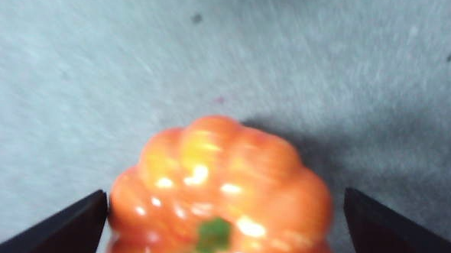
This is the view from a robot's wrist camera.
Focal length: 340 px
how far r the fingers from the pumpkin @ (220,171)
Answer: 2.1 cm
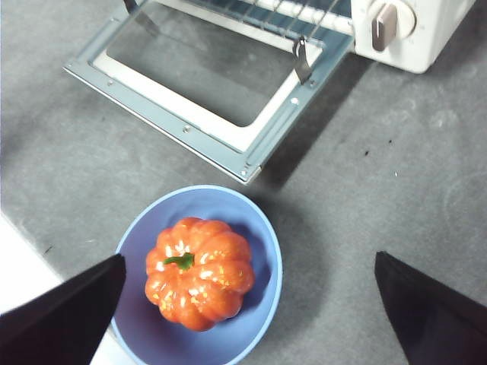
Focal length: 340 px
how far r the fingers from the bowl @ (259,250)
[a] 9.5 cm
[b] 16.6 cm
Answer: b
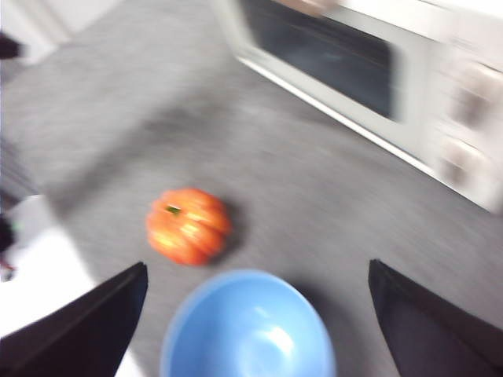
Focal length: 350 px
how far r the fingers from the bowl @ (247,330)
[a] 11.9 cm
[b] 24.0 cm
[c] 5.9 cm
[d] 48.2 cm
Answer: b
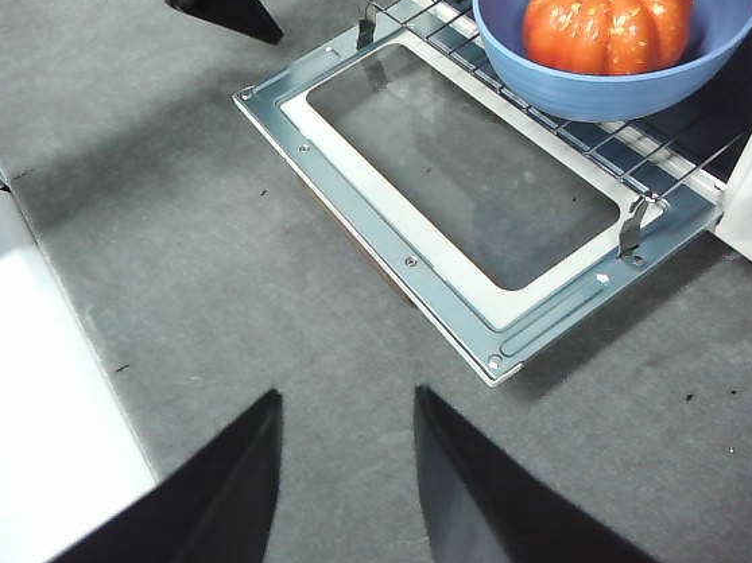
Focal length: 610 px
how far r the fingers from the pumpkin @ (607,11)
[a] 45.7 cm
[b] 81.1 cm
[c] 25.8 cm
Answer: c
